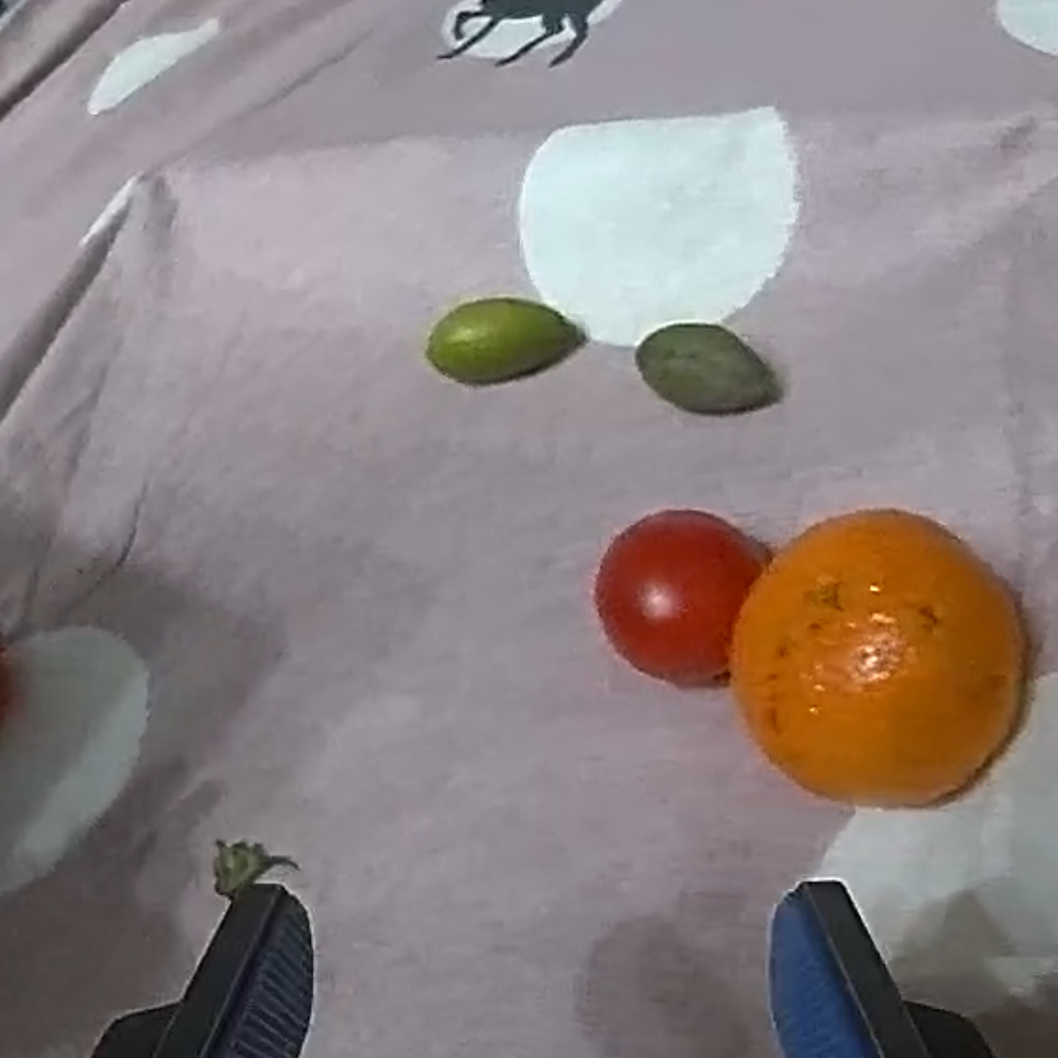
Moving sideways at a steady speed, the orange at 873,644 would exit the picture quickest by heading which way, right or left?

Right.

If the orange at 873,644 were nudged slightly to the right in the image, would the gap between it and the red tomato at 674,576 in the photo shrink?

No.

